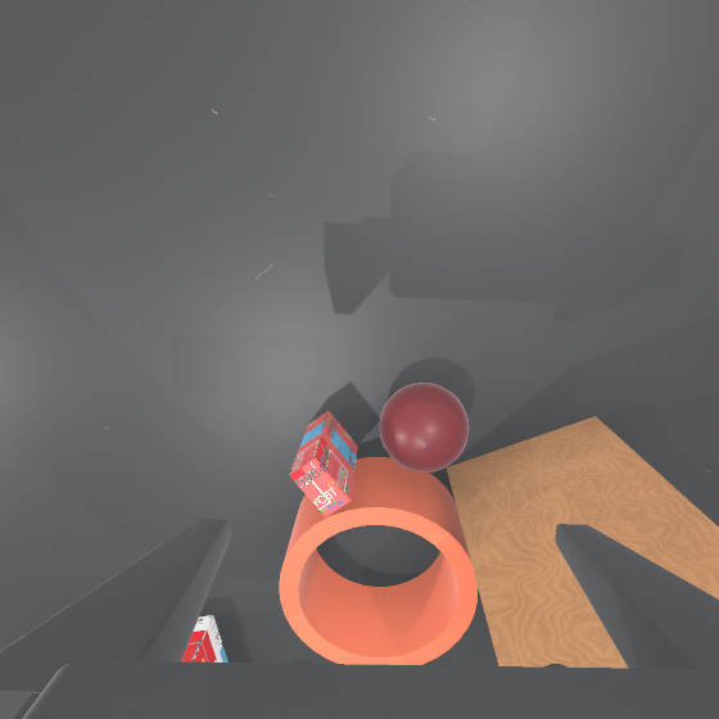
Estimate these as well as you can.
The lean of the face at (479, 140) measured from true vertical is 90°.
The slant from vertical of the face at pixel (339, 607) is 0°.
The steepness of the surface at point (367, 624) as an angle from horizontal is 90°.
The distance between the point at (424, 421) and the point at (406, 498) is 4.1cm.
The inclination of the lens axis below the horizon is 74°.
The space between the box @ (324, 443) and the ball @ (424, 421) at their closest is 1.8cm.
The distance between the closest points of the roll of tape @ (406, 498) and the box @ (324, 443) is 0.4cm.
